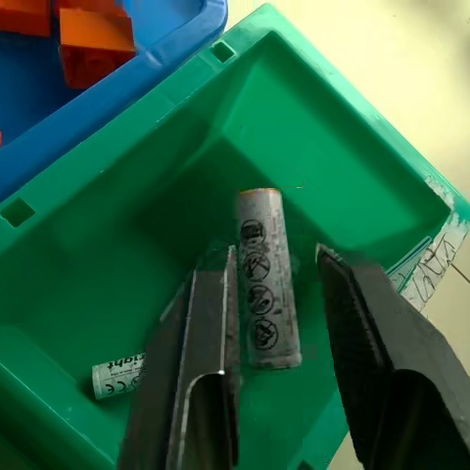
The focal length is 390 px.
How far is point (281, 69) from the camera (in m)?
0.163
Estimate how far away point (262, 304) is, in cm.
12.5
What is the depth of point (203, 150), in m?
0.206
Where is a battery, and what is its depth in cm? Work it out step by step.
Pixel: (265, 279)
Endpoints: (255, 189), (277, 368)
Size in the image = sqrt((277 - 255)^2 + (368 - 189)^2) = 180 px
Actual size ≈ 5.9 cm
Depth = focal length * actual size / size in the image = 390 * 5.9 / 180 = 12.8 cm
